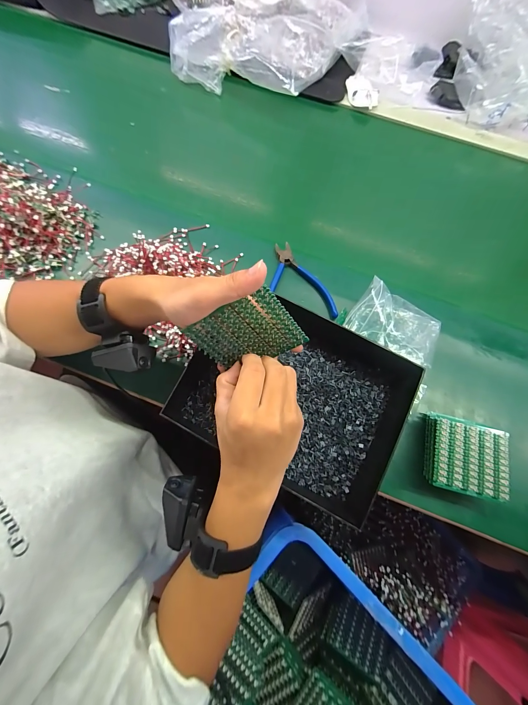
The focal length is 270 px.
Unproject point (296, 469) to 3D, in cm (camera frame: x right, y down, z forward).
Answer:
(3.8, 13.8, 32.4)

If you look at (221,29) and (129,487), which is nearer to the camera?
(129,487)

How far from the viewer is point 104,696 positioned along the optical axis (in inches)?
7.13

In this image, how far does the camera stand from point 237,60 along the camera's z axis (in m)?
0.518

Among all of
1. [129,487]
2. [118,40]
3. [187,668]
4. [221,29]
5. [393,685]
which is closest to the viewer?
[187,668]

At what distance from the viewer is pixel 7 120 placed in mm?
750

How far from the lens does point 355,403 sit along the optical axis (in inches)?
13.43

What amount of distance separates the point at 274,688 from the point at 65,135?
51.22 inches

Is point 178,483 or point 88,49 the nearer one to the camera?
point 178,483

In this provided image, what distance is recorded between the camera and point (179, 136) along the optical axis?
597 mm

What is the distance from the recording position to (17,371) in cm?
27.5

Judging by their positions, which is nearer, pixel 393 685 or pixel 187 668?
pixel 187 668

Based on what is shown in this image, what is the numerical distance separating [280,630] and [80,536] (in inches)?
15.46

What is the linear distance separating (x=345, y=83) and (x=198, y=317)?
714mm

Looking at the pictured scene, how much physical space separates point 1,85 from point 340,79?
82.6 cm

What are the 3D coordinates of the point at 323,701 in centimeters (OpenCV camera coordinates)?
(8.5, 50.2, 39.6)

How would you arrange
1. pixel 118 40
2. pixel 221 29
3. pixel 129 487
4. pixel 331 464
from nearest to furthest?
1. pixel 331 464
2. pixel 129 487
3. pixel 221 29
4. pixel 118 40

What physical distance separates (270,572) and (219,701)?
16.3cm

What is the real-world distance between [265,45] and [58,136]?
62.8 cm

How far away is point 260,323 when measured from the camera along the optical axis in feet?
0.802

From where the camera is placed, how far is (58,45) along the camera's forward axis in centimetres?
61.8

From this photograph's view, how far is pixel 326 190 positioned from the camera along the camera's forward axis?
2.229 ft

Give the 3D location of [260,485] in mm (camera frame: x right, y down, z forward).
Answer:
(-3, 111, 229)
